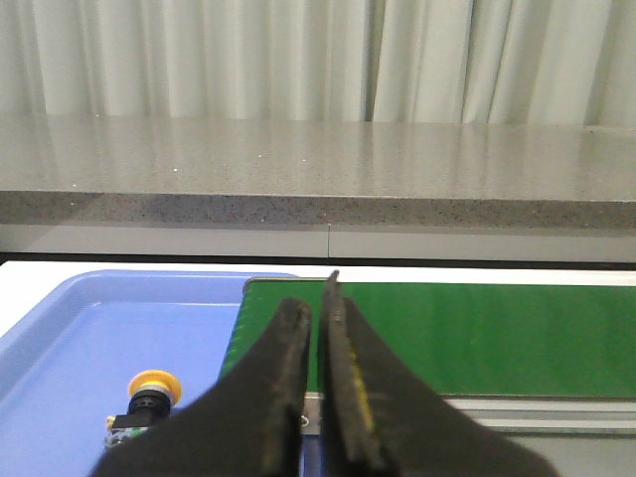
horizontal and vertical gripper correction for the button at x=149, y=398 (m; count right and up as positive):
-0.12, -0.17
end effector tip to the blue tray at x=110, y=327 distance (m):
0.43
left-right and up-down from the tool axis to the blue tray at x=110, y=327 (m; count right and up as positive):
-0.20, -0.20
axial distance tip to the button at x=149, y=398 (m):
0.19
